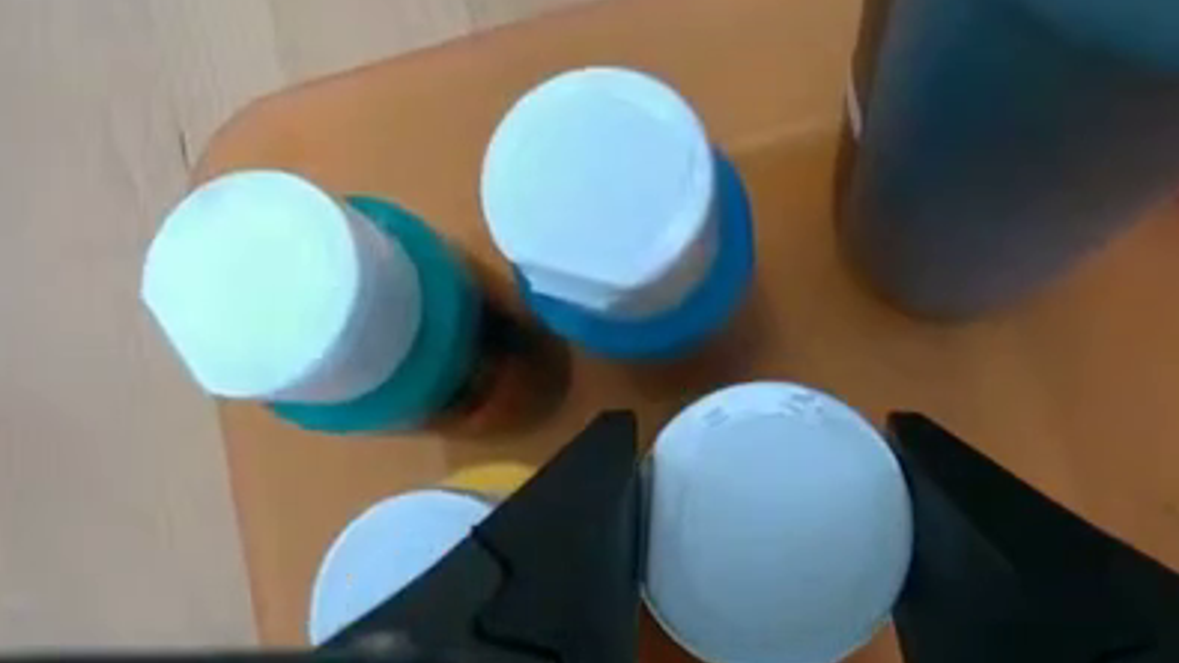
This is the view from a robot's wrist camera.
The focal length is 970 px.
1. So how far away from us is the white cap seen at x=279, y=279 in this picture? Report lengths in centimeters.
11.2 centimeters
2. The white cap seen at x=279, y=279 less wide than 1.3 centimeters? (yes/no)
no
